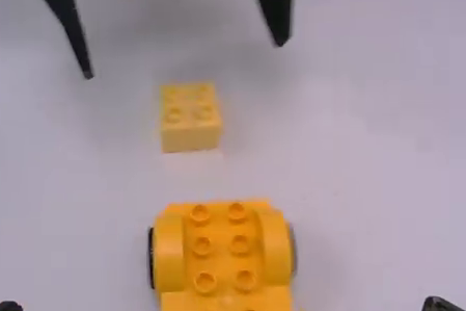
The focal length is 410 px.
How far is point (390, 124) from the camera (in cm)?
25.2
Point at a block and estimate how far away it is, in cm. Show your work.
Position in the image: (190, 115)
Edges: (189, 84), (192, 150)
Size in pixels = √((192 − 189)² + (150 − 84)²) = 66 px
Physical size ≈ 3.8 cm
Depth = focal length × physical size / size in pixels = 410 × 3.8 / 66 = 23.6 cm
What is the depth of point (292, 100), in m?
0.262
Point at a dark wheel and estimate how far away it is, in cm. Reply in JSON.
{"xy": [151, 269], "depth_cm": 17.3}
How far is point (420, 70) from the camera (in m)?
0.286
